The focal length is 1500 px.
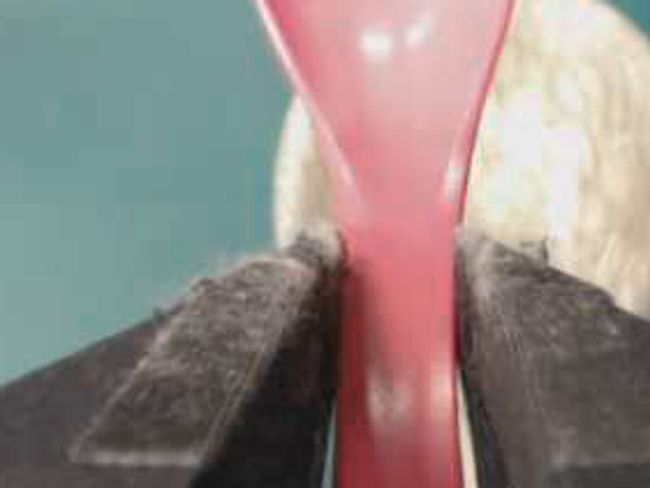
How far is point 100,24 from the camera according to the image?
0.29 meters

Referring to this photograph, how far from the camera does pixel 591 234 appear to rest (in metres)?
0.22

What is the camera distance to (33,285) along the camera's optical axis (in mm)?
262

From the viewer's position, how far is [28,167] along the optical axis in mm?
276

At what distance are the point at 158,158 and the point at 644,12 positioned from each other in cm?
9.4

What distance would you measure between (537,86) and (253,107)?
0.06 meters

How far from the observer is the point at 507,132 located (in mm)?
234

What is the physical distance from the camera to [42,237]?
0.877 feet

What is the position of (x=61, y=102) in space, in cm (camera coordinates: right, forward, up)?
(-4.9, 28.5, 2.6)

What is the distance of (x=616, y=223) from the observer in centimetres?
22.6

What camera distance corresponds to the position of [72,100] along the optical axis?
0.28 m

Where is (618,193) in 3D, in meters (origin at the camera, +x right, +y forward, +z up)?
(0.045, 0.228, 0.008)

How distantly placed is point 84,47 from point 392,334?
151mm

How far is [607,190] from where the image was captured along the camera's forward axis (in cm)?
22.7

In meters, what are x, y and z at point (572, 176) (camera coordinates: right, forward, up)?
(0.038, 0.228, 0.010)
